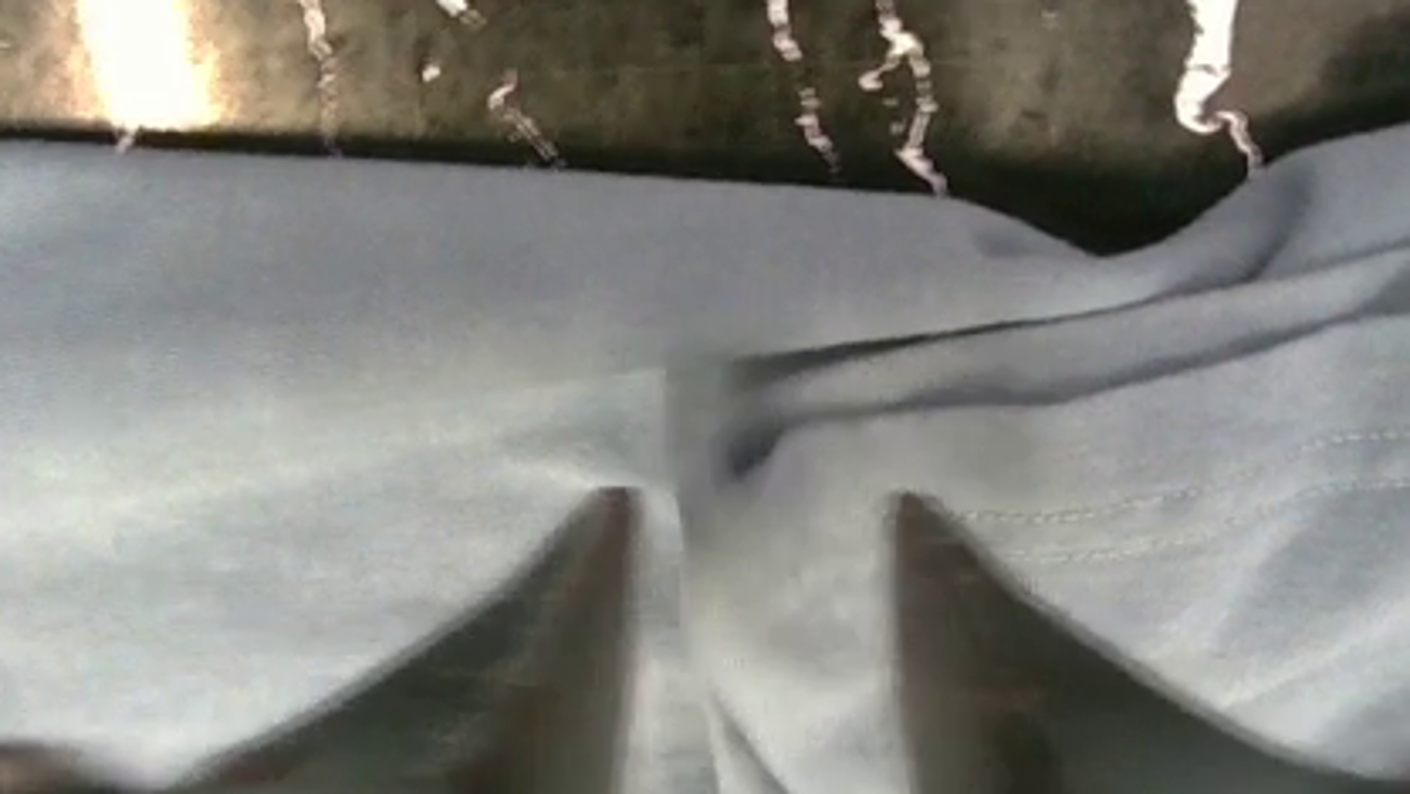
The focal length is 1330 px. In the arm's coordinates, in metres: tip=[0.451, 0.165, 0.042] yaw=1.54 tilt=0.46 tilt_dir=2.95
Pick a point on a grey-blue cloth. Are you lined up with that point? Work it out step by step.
Grey-blue cloth: pixel (89, 451)
Going straight down, the gripper lands at: (747, 439)
Error right in the image ≈ -0.082 m
Error up in the image ≈ 0.000 m
Image right, in the arm's axes = (cos(yaw), sin(yaw)) = (cos(1.54), sin(1.54)) = (0.031, 1.000)
Image up, in the arm's axes = (-sin(yaw), cos(yaw)) = (-1.000, 0.031)
Move = error right × image right + error up × image up = -0.082 × (0.031, 1.000) + 0.000 × (-1.000, 0.031) = (-0.003, -0.082) m
Goal = tip + move = (0.451, 0.165) + (-0.003, -0.082) = (0.448, 0.083) m
Distance to move = √((-0.003)² + (-0.082)²) = 0.082 m
Lined up (within 0.02 m)? 0.082 ≥ 0.02, so no
